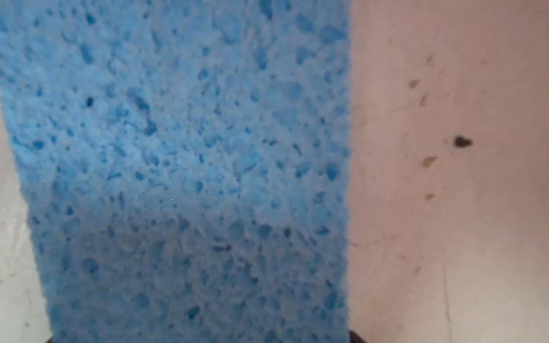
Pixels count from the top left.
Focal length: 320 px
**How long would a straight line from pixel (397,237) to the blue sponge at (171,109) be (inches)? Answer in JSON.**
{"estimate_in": 2.9}

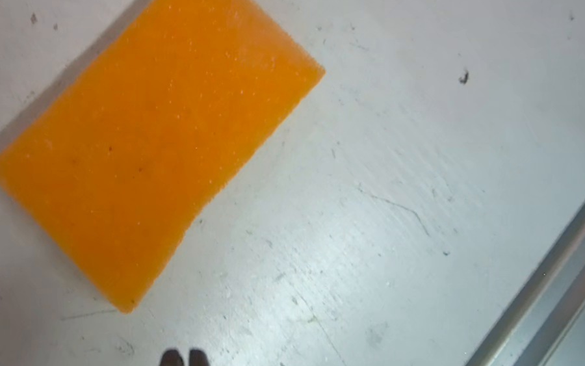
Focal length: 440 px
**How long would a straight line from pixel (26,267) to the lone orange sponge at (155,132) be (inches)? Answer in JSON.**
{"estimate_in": 2.7}

